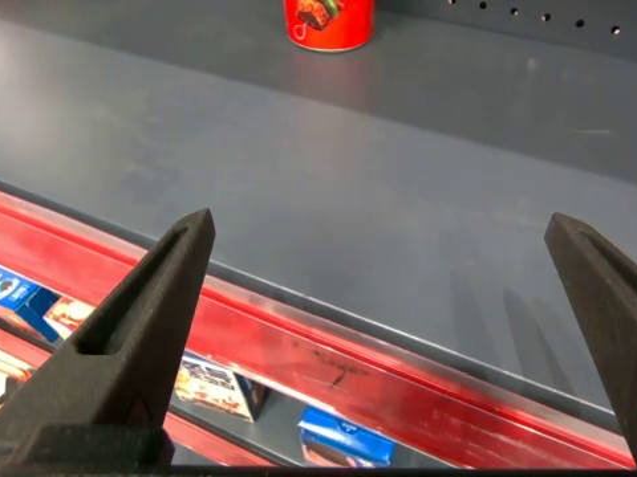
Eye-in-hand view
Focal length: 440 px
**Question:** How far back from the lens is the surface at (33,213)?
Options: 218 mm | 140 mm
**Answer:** 218 mm

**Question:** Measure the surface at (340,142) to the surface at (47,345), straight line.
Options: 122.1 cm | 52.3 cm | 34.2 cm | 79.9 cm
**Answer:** 52.3 cm

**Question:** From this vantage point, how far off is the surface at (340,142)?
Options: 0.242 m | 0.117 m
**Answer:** 0.242 m

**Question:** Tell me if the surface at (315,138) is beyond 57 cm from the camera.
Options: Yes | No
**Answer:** No

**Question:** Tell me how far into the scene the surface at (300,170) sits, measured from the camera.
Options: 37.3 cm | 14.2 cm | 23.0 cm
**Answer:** 23.0 cm

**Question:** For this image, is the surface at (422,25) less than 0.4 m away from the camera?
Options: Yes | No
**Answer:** Yes

